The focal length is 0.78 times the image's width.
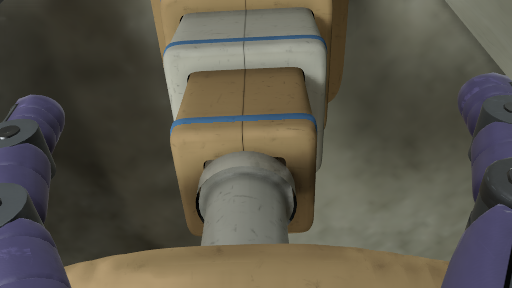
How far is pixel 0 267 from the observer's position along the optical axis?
7.1 centimetres

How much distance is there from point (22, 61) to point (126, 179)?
1.848 feet

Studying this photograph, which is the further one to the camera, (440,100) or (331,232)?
(331,232)

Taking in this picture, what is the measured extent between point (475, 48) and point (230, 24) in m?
0.974

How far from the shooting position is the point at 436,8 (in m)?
1.225

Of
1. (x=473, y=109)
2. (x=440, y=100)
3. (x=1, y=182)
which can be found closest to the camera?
(x=1, y=182)

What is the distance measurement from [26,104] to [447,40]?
4.528ft

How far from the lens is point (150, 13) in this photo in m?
1.235

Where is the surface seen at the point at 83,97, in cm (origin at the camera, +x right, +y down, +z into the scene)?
(-60.3, -16.3, 140.0)

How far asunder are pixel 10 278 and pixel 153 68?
1.332 m

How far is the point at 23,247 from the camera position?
77mm

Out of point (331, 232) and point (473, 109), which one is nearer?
point (473, 109)

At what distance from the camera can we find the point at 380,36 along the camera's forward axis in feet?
4.182

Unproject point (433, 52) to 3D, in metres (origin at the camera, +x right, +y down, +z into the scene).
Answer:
(0.578, -0.298, 1.305)

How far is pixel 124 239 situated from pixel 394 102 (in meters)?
1.289

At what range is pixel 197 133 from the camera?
1.575 feet

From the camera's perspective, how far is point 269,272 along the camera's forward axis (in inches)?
10.62

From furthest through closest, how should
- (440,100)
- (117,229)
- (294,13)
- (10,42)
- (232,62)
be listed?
(117,229) > (440,100) > (10,42) > (294,13) > (232,62)

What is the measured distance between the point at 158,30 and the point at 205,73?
0.518m

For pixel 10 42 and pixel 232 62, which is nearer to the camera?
pixel 232 62

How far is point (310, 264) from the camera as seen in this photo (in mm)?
277

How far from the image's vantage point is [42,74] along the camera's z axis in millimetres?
1351

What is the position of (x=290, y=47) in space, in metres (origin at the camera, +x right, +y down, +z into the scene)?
(0.052, -0.145, 0.601)
